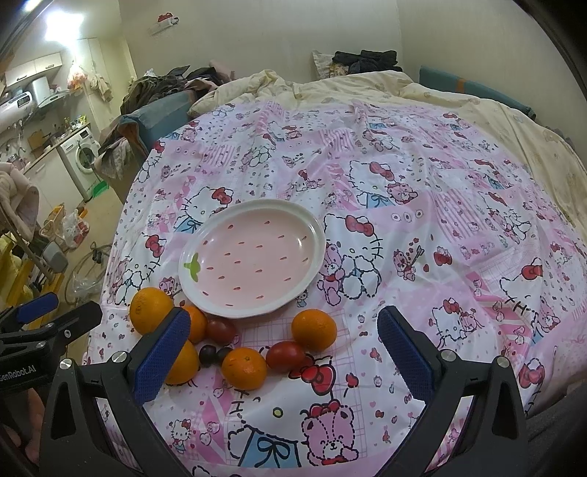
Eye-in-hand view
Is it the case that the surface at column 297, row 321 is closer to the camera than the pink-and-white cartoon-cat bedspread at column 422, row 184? Yes
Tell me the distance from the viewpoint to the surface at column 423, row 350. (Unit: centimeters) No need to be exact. 6
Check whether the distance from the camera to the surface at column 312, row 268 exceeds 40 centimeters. No
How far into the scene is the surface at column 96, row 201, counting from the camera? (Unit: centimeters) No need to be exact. 181
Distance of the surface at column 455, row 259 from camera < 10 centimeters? No
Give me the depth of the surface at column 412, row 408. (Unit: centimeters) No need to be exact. 13
